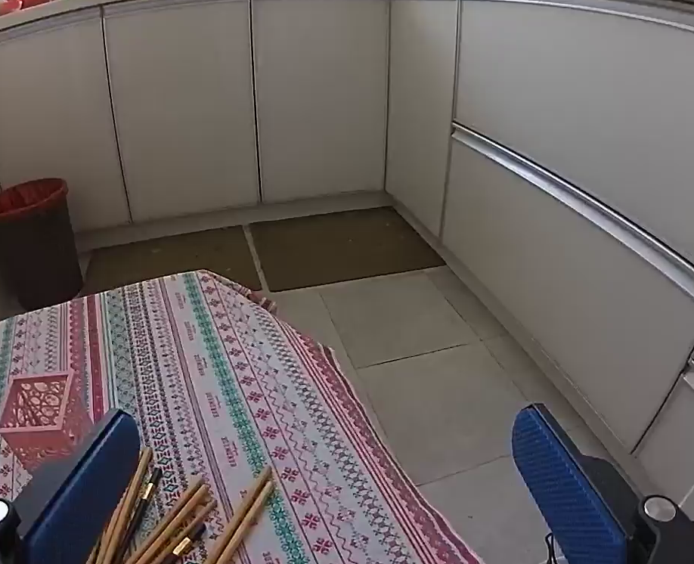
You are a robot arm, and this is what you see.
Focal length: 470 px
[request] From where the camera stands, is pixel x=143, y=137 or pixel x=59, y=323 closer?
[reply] Pixel x=59, y=323.
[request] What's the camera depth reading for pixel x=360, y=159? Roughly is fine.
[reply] 145 centimetres.
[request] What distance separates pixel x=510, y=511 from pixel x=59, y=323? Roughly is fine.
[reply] 77 centimetres.
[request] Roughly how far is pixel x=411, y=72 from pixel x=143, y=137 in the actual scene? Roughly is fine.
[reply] 77 centimetres.
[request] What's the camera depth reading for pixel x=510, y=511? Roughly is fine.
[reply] 66 centimetres.
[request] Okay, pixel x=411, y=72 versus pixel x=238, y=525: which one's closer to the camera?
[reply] Pixel x=238, y=525.
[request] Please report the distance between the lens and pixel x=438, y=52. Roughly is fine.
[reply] 102 centimetres.
